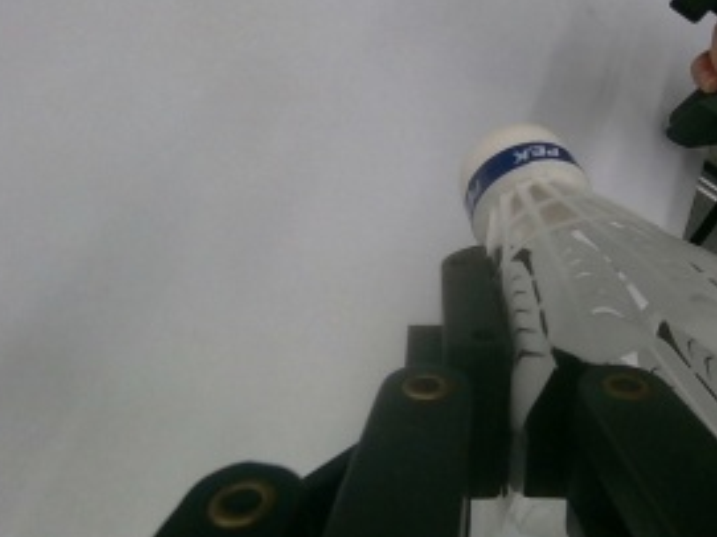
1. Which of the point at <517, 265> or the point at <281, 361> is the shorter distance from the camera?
The point at <517, 265>.
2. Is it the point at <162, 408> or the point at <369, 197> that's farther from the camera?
The point at <369, 197>.
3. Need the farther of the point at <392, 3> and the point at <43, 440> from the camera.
The point at <392, 3>.
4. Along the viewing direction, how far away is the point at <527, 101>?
~12.4 inches.
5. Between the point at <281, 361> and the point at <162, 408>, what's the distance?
~1.8 inches.
